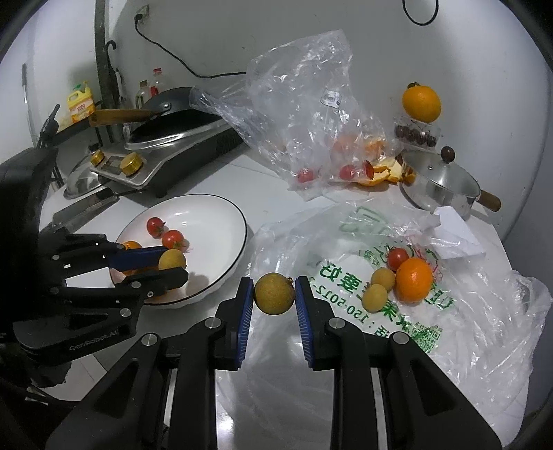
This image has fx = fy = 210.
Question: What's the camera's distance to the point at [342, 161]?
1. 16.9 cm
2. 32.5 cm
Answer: 2

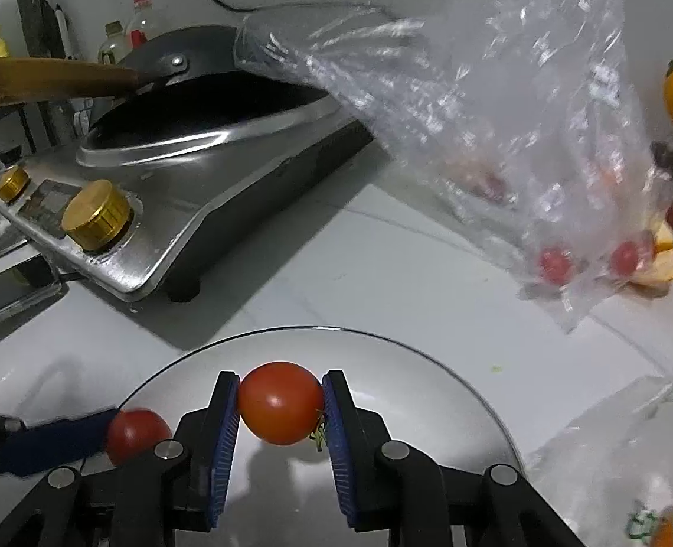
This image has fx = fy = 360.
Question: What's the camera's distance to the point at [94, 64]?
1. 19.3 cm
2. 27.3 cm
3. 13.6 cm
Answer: 1

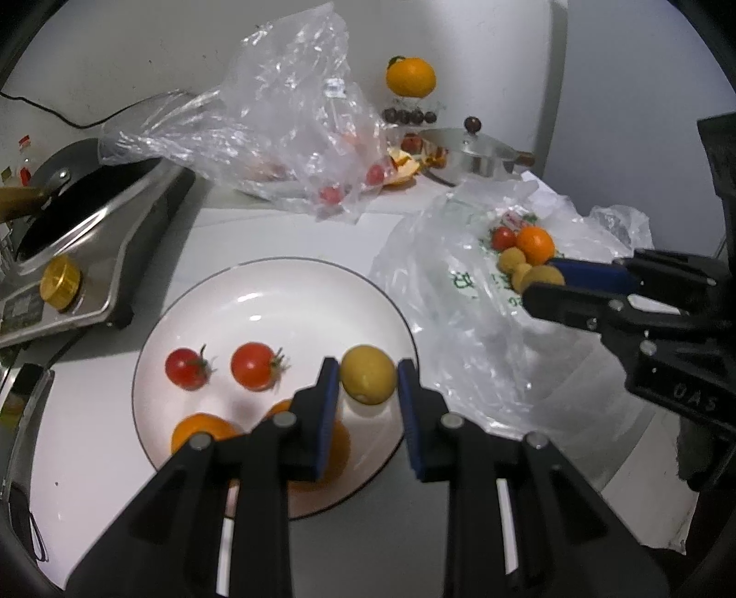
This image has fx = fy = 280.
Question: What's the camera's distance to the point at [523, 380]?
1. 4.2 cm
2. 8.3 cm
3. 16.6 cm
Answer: 3

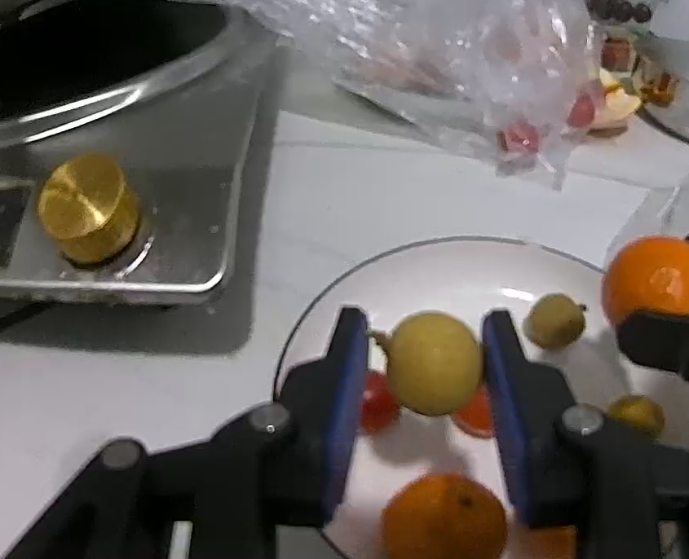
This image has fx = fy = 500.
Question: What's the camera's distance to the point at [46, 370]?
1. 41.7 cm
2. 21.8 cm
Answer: 2

